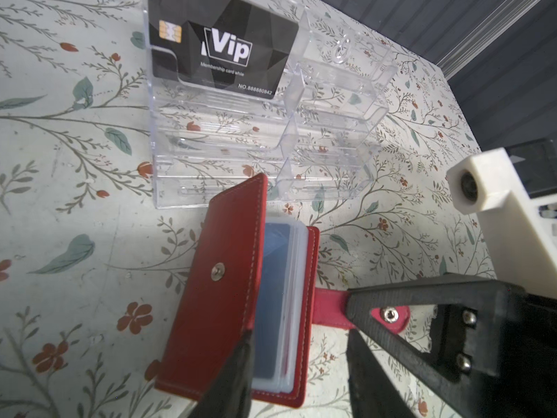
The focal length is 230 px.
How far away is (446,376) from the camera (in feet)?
0.350

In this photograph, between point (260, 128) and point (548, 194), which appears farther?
point (260, 128)

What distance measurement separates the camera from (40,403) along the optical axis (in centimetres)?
12.1

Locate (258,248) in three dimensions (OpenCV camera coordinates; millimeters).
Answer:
(-9, 18, 114)

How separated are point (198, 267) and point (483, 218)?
7.26 inches

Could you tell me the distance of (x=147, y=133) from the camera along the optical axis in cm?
18.9

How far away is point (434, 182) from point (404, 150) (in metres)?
0.069

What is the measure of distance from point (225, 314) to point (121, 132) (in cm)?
14.9

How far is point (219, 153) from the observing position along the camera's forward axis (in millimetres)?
209

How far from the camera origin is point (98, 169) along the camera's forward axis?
16.7 cm

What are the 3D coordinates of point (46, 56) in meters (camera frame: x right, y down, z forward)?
(-0.162, -0.101, 0.180)

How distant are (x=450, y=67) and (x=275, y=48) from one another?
699 mm

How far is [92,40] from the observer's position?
19.8cm

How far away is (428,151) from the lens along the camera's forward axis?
0.382 meters

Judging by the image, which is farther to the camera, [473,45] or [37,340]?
[473,45]

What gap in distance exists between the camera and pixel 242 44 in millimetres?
153

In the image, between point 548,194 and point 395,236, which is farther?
point 395,236
